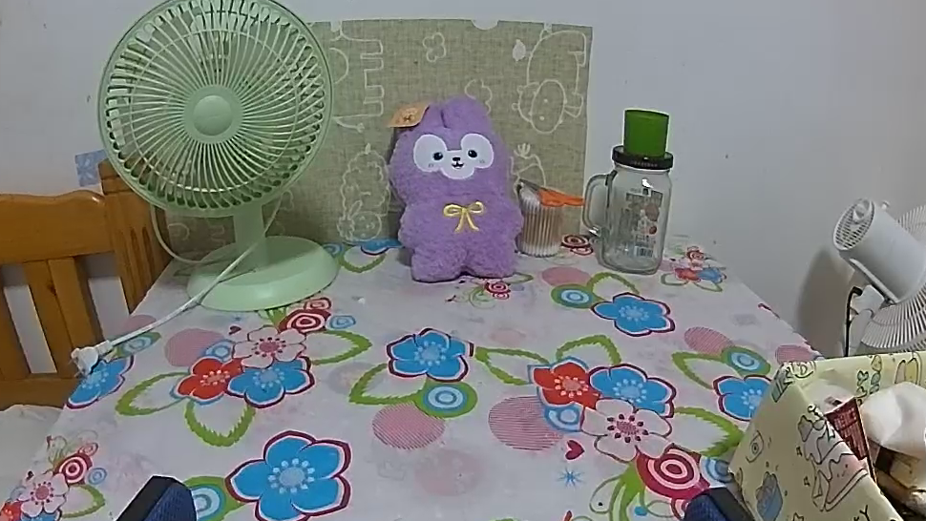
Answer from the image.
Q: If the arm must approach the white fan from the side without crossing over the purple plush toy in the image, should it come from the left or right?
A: Right
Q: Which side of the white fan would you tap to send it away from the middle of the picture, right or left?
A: Left
